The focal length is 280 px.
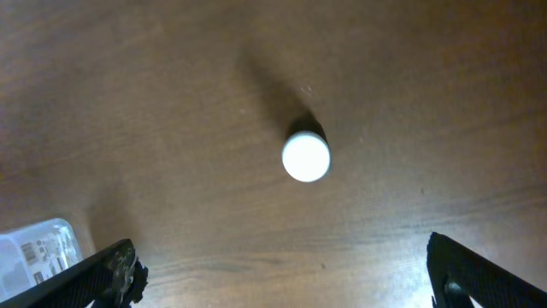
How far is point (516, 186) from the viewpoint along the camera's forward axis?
10.07 inches

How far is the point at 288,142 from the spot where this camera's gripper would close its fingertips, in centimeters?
9.1

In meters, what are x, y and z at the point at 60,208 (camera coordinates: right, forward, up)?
(-0.263, 0.342, -0.069)

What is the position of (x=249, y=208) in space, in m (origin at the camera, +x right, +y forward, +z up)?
(-0.023, 0.301, -0.060)

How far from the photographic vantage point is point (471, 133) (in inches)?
10.12

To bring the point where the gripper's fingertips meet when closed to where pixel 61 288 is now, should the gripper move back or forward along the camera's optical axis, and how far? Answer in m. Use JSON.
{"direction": "back", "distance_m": 0.029}

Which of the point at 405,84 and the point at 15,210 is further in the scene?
the point at 15,210

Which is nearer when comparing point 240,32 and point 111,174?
point 240,32

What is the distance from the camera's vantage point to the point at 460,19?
248 mm

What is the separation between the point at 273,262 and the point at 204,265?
0.080 metres

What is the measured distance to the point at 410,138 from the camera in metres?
0.266

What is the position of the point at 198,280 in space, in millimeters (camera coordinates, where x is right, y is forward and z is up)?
(-84, 321, -148)

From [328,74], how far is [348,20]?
2.06 inches

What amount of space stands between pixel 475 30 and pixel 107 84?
1.239 feet

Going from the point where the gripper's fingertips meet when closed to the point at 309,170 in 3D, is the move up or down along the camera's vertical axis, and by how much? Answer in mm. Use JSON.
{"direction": "up", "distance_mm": 24}

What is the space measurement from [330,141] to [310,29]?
0.366 feet

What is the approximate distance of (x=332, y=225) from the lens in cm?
28.9

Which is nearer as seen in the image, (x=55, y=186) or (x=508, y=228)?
(x=508, y=228)

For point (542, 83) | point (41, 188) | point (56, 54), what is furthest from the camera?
point (41, 188)

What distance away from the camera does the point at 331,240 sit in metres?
0.291

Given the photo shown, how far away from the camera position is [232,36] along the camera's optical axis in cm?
28.4

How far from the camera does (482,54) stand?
0.248 m

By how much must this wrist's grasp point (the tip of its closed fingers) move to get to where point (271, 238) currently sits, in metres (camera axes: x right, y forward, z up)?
(0.001, 0.206, -0.058)

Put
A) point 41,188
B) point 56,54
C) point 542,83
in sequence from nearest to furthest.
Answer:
point 542,83, point 56,54, point 41,188

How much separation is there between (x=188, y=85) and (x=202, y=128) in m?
0.049

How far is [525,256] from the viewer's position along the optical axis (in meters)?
0.262

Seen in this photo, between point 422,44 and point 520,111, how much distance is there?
4.20 inches
